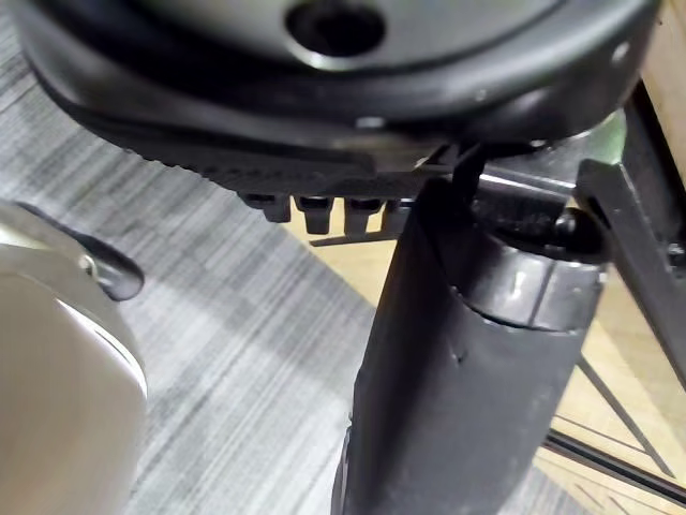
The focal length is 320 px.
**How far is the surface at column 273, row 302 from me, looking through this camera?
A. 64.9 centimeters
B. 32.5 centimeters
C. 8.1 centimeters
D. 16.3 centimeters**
A. 64.9 centimeters

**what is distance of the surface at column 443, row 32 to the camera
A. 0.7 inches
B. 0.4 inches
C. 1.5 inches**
C. 1.5 inches

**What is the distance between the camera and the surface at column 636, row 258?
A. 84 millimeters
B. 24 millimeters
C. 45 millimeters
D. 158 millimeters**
D. 158 millimeters

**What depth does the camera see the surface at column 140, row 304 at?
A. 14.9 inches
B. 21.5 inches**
B. 21.5 inches

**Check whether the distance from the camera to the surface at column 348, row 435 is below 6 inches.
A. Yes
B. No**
A. Yes

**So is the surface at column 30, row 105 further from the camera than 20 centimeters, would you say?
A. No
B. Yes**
B. Yes

